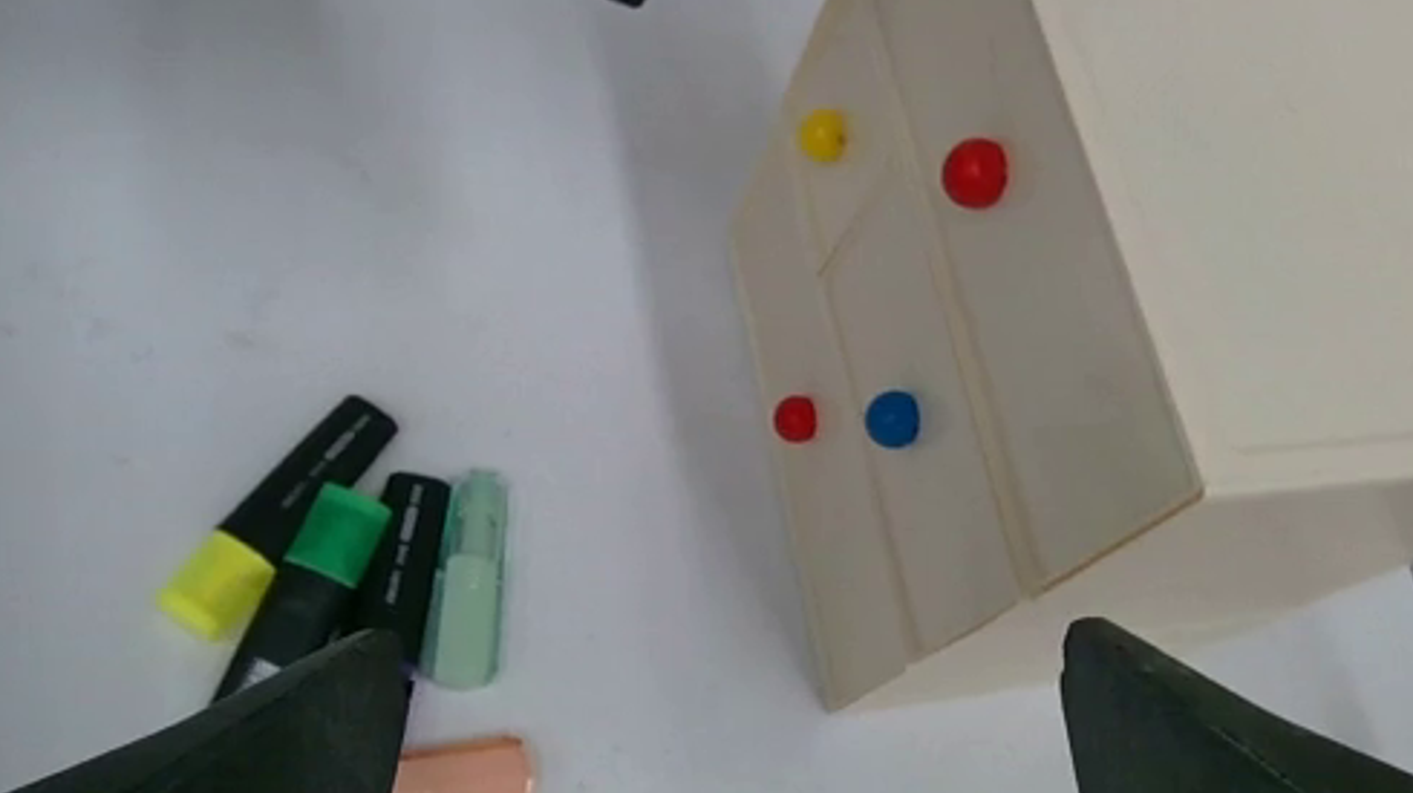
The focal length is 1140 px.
Quick one: tapping the yellow cap at pixel <220, 589> to move it nearer the blue knob at pixel <892, 416>. left or right side, as seen in the image? left
Is the strip of image to the left of the yellow cap at pixel <220, 589> wider than the strip to its right? no
